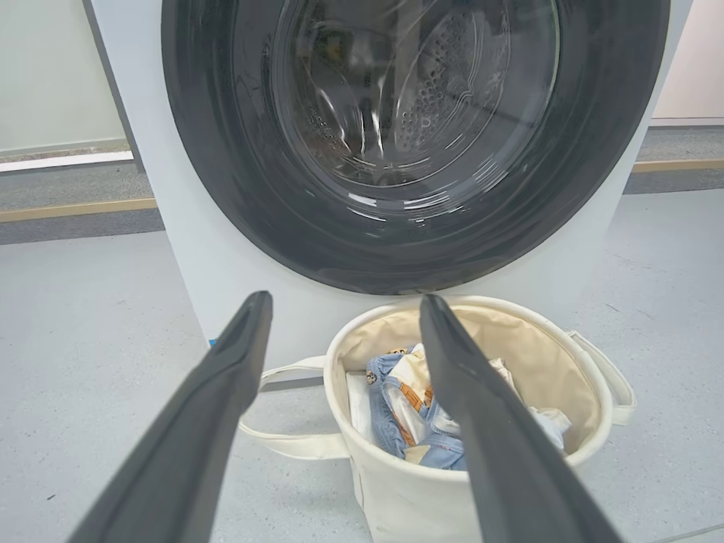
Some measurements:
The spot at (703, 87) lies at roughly 137.3 centimeters from the camera.
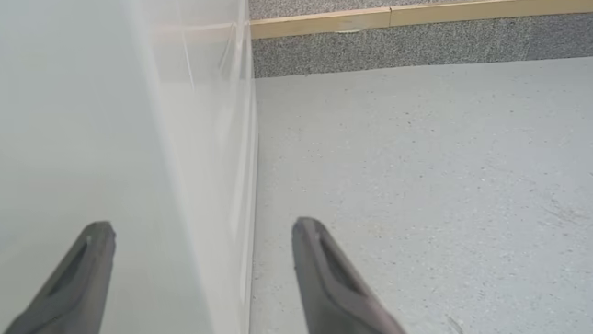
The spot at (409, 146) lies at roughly 75.0 centimeters from the camera.
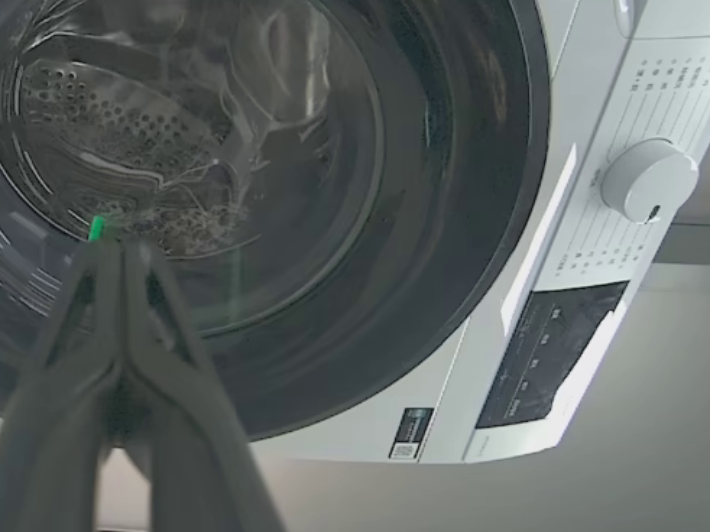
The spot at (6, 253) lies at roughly 51.1 centimeters from the camera.
